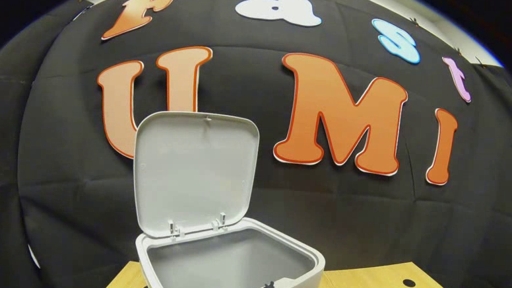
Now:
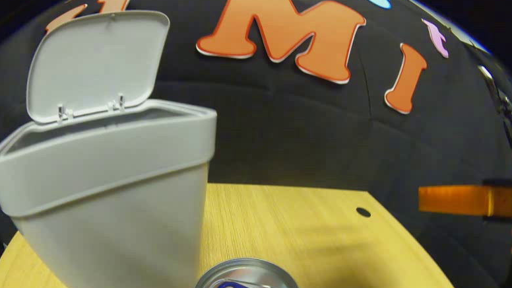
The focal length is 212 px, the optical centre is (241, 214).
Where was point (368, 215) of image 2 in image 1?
[413, 284]
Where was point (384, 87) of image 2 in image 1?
[425, 165]
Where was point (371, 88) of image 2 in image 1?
[415, 170]
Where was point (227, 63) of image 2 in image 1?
[299, 170]
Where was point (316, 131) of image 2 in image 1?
[370, 220]
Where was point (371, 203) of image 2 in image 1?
[416, 273]
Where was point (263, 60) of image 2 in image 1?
[329, 164]
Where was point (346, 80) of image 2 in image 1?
[395, 171]
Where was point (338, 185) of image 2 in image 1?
[387, 262]
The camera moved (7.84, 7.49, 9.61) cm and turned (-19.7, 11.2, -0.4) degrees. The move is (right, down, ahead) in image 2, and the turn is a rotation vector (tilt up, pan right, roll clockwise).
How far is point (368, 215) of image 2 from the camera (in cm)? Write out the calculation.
In image 1: (413, 284)
Lens distortion: too large to triangulate
Estimated depth ≈ 61.8 cm
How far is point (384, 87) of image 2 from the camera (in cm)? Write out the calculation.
In image 1: (425, 165)
Lens distortion: too large to triangulate
Estimated depth ≈ 38.4 cm
